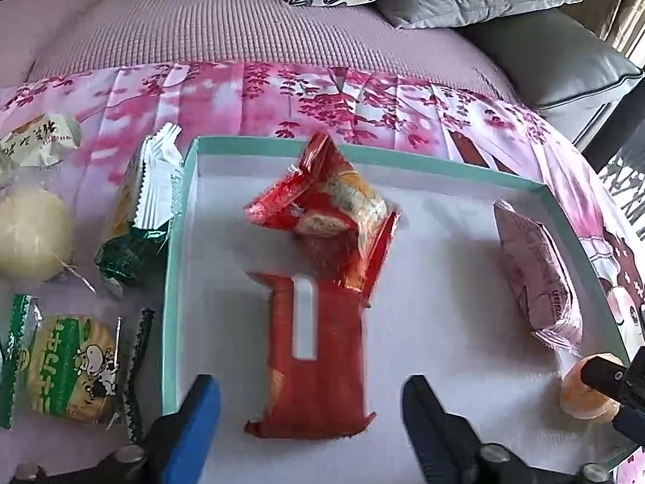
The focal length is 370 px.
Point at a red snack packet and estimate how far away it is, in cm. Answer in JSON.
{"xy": [315, 399], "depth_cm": 14.3}
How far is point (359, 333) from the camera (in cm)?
16.0
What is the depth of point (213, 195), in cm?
21.6
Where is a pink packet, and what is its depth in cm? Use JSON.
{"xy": [541, 283], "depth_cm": 19.4}
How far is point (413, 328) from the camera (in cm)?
19.8
